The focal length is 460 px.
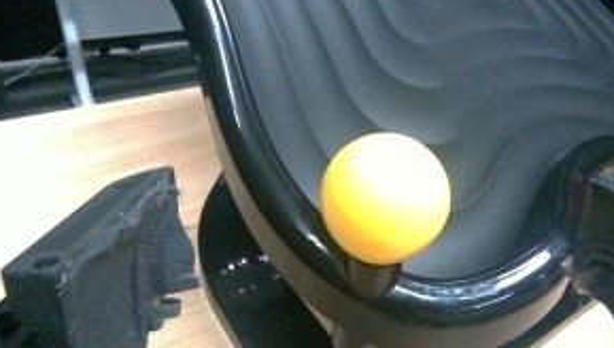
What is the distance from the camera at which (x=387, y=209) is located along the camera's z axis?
103 millimetres

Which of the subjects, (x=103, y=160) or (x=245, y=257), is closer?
(x=245, y=257)

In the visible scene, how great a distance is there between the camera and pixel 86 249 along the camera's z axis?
6.9 centimetres

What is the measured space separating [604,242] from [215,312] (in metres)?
0.198

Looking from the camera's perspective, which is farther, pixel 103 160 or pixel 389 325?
pixel 103 160

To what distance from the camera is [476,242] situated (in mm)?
156

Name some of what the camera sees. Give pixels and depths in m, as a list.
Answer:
- yellow ball [385, 198]: 0.103 m

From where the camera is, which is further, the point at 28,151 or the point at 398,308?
the point at 28,151

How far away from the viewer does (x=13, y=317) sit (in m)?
0.065

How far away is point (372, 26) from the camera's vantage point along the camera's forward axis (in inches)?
8.14

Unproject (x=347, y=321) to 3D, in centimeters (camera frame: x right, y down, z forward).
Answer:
(1.1, 4.0, 12.5)

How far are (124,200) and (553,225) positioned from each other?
0.128 metres

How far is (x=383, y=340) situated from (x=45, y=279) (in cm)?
9.0

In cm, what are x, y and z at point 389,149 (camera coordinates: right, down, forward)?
(2.0, -0.6, 10.8)

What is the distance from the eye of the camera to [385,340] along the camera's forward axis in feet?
0.409

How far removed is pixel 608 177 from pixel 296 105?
0.105 m

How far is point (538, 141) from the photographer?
0.649 ft

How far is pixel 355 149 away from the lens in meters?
0.110
